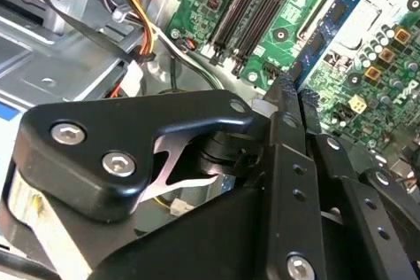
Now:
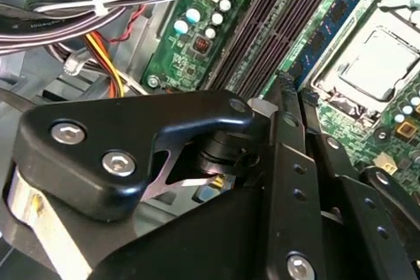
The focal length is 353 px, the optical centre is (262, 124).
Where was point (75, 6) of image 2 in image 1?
out of view
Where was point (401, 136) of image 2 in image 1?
[370, 80]
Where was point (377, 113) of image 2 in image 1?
[349, 60]
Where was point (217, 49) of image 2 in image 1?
[225, 6]
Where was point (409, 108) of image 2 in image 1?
[374, 55]
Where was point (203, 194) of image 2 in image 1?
hidden
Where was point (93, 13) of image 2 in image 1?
out of view
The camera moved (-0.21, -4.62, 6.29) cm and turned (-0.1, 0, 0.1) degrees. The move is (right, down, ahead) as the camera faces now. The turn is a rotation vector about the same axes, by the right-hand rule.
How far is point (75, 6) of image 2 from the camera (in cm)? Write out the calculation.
In image 1: out of view, so can't triangulate
Depth ≈ 12.8 cm
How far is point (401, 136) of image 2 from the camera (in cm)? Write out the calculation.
In image 1: (370, 80)
Lens distortion: small
With the camera's turn undone = (370, 80) rotated by (0.1, 0, -0.1) degrees = (370, 79)
Disparity in y = 79 − 136 = -57 px
Pixels from centre = 79 − 124 = -45 px
Depth = (focal length × move down − pixels from centre × move ahead) / disparity = (353 × (-4.62) − (-45) × 6.29) / (-57) = (-1630.86 − (-283.05)) / (-57) = -1347.81 / (-57) = 23.6 cm
